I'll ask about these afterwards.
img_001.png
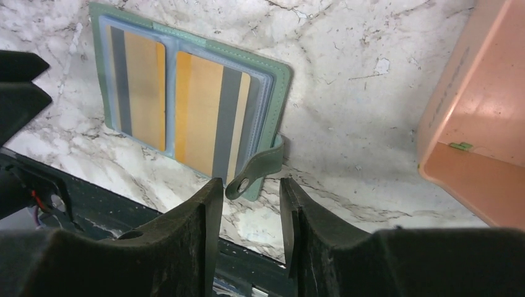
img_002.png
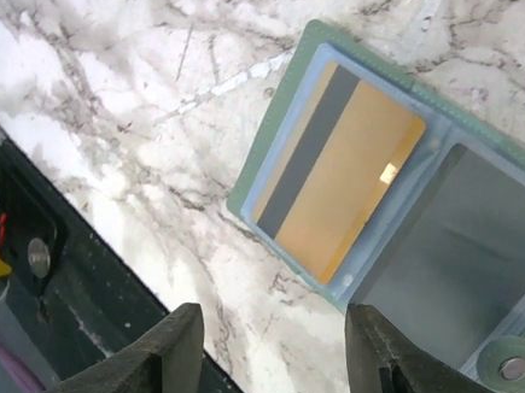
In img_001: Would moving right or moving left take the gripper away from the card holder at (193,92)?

right

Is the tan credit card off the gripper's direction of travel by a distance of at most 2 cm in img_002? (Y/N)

N

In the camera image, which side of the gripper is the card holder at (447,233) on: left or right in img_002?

right

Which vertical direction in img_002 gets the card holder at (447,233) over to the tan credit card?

up

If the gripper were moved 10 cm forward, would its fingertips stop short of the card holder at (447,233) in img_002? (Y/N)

N

